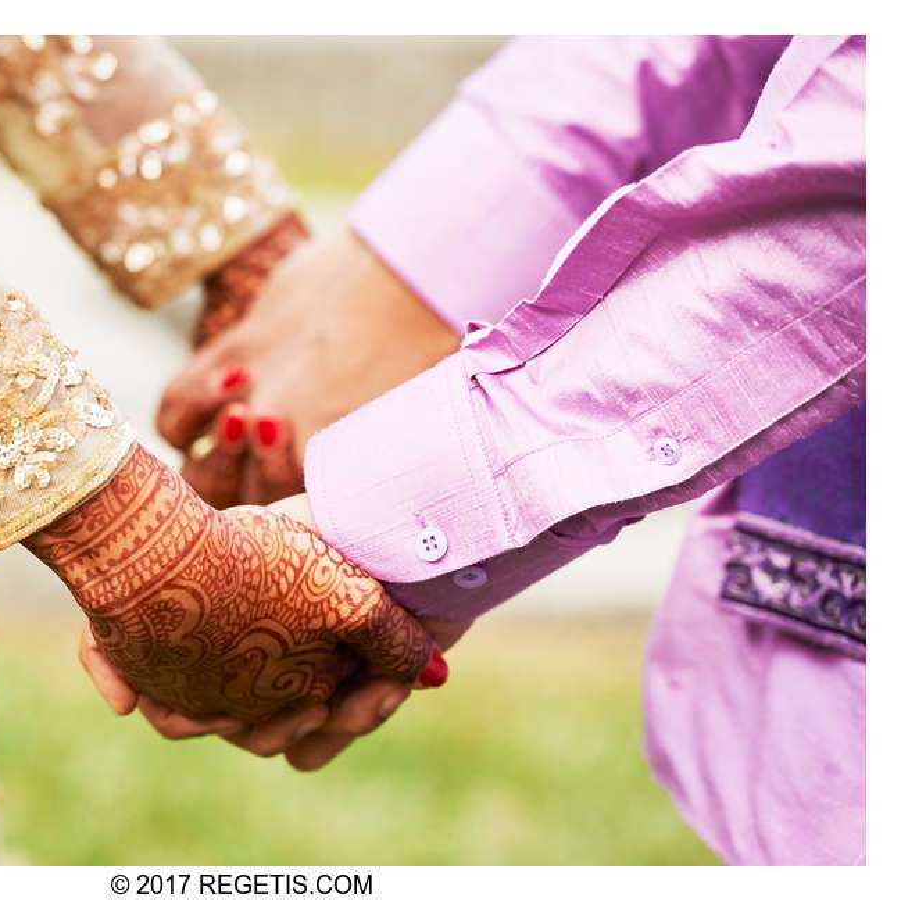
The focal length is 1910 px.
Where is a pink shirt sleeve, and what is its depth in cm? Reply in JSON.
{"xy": [626, 358], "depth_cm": 77.6}
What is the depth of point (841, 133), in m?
0.755
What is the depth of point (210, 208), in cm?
103.0
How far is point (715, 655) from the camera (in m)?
0.897
